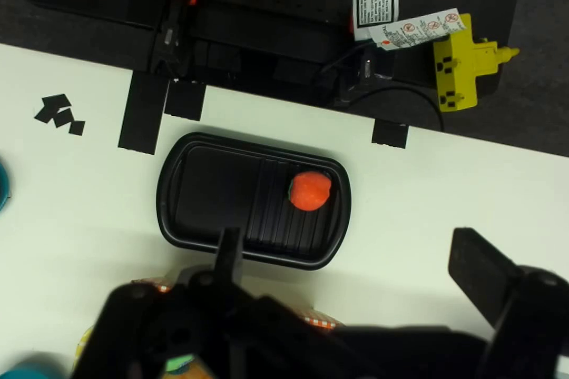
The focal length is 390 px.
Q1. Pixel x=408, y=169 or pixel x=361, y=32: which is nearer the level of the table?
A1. It's pixel x=408, y=169.

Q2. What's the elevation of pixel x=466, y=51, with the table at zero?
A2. It's 9.7 cm up.

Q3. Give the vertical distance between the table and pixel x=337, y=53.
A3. It's 5.2 cm up.

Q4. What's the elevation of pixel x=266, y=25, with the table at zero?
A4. It's 4.4 cm up.

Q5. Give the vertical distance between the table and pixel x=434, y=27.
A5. Its height is 12.1 cm.

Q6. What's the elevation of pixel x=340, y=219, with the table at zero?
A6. It's 3.1 cm up.

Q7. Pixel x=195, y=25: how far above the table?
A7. Its height is 4.1 cm.

